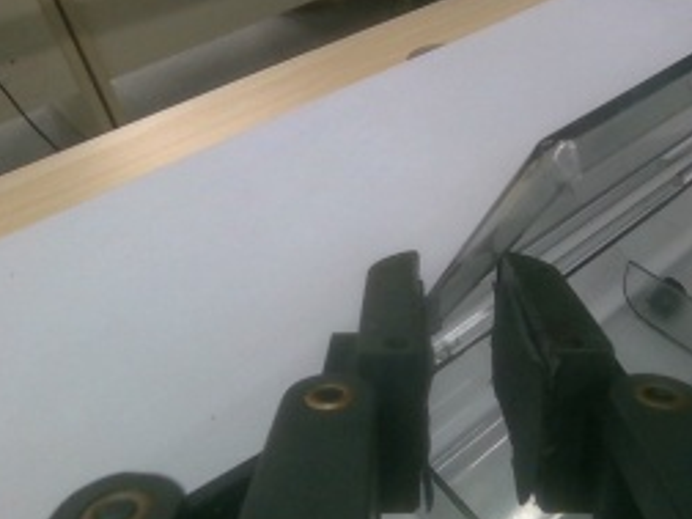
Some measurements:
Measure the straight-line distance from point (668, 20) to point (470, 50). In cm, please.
14.7 centimetres
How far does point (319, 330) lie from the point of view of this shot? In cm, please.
25.1 centimetres
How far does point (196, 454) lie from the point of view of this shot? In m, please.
0.218 metres
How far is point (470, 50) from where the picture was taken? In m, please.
0.410 metres
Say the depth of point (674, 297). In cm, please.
21.1 centimetres
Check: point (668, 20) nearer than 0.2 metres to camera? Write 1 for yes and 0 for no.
0
